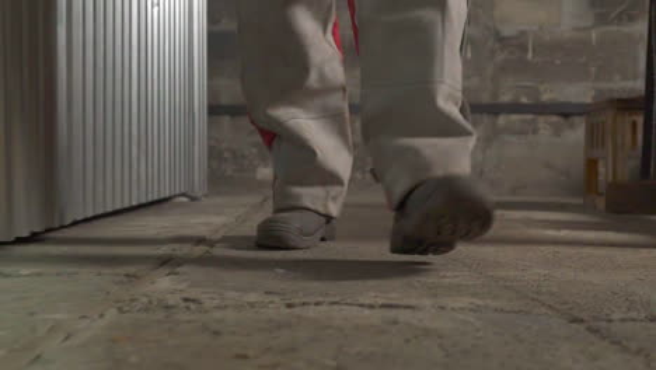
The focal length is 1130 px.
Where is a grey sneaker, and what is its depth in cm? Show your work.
Position in the image: (440, 217)
Edge pixels: (391, 238), (485, 196)
Apparent size = √((485 − 391)² + (238 − 196)²) = 103 px
Actual size ≈ 21.0 cm
Depth = focal length × actual size ÷ apparent size = 1130 × 21.0 ÷ 103 = 230.4 cm
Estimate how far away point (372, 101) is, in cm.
242.6
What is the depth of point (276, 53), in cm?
283.0
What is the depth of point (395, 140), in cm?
239.8
